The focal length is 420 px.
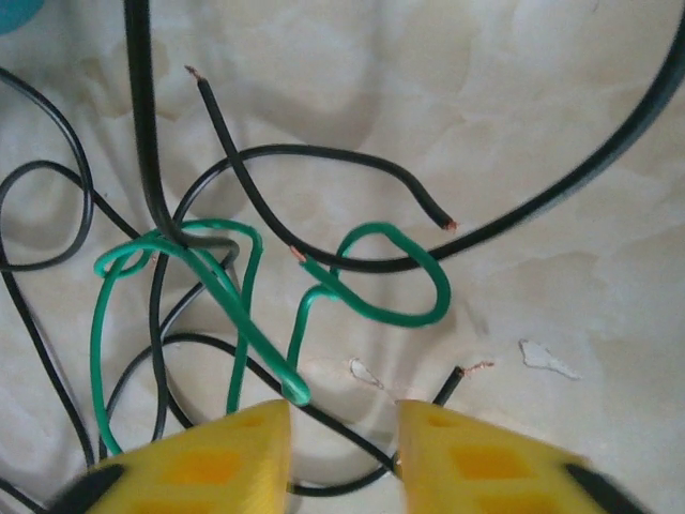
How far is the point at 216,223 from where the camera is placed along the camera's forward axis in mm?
141

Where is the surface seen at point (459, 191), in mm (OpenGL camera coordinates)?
(32, 19, -115)

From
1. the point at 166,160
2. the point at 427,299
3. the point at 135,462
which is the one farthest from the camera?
the point at 166,160

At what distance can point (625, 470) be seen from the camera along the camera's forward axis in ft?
0.37

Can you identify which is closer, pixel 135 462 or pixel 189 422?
pixel 135 462

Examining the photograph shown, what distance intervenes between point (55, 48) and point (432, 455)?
0.18 metres

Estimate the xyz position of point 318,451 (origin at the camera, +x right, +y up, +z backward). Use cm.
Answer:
(-0.8, -6.6, -14.5)

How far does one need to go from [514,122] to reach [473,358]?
0.214 feet

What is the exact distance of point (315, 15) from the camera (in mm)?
120

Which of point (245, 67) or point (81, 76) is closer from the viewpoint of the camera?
point (245, 67)

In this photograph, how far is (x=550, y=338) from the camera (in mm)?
113

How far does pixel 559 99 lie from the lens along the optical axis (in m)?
0.10

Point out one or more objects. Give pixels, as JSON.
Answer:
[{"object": "green cable", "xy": [246, 327]}, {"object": "black cable", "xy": [321, 152]}]

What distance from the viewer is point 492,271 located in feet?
0.38

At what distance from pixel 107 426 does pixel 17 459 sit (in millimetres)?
82

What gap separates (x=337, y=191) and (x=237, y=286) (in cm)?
4.9

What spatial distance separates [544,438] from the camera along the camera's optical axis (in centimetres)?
11.8

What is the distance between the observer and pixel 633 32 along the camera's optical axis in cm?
9.5
